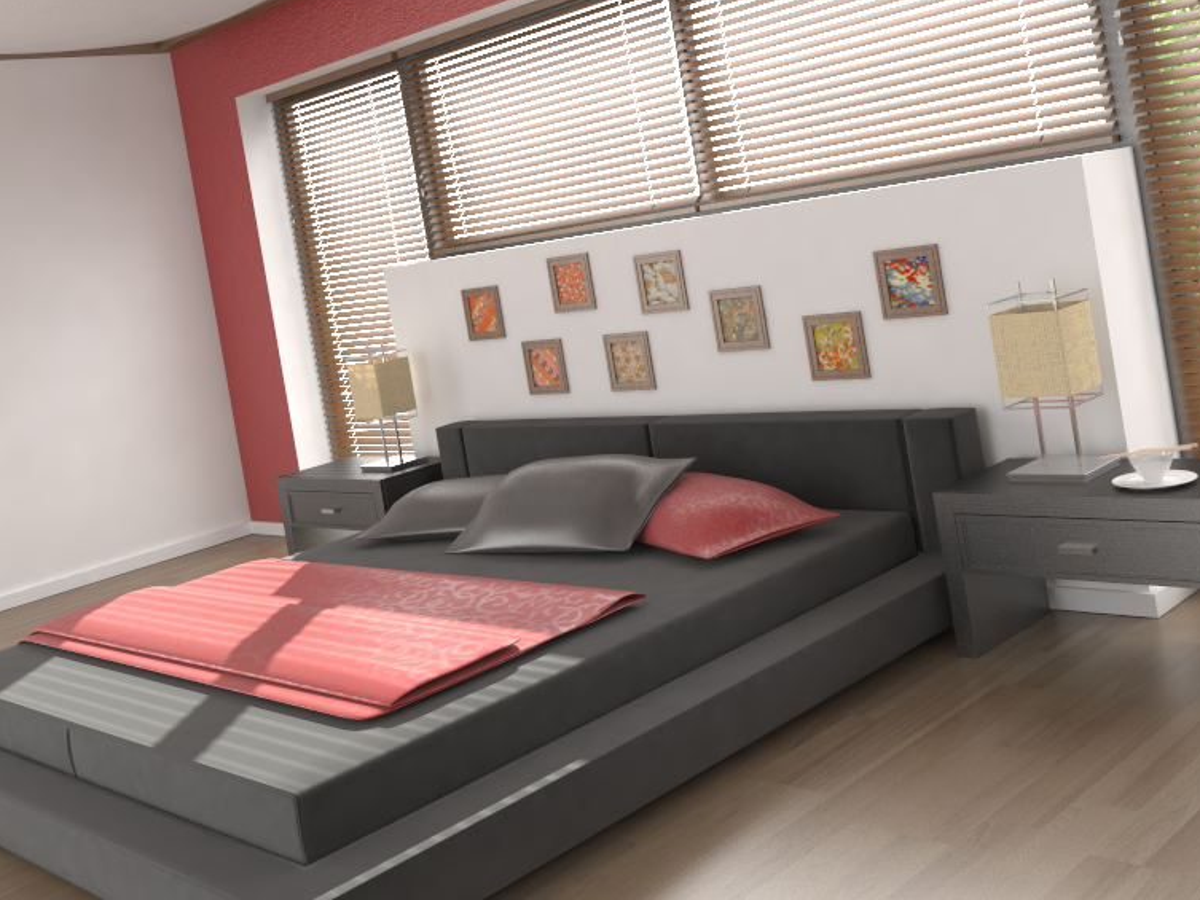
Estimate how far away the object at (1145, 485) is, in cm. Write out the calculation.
Edges: (1111, 482), (1198, 477)
Actual size ~ 20.4 cm
Apparent size = sqrt((1198 - 1111)**2 + (482 - 477)**2) = 87 px
Focal length ~ 1410 px
Depth = focal length * actual size / apparent size = 1410 * 20.4 / 87 = 330.6 cm
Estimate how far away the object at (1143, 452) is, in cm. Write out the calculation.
Edges: (1101, 458), (1197, 447)
Actual size ~ 22.4 cm
Apparent size = sqrt((1197 - 1101)**2 + (458 - 447)**2) = 97 px
Depth = focal length * actual size / apparent size = 1410 * 22.4 / 97 = 325.6 cm
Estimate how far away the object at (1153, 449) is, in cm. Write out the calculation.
Edges: (1109, 456), (1197, 446)
Actual size ~ 20.6 cm
Apparent size = sqrt((1197 - 1109)**2 + (456 - 446)**2) = 89 px
Depth = focal length * actual size / apparent size = 1410 * 20.6 / 89 = 326.4 cm
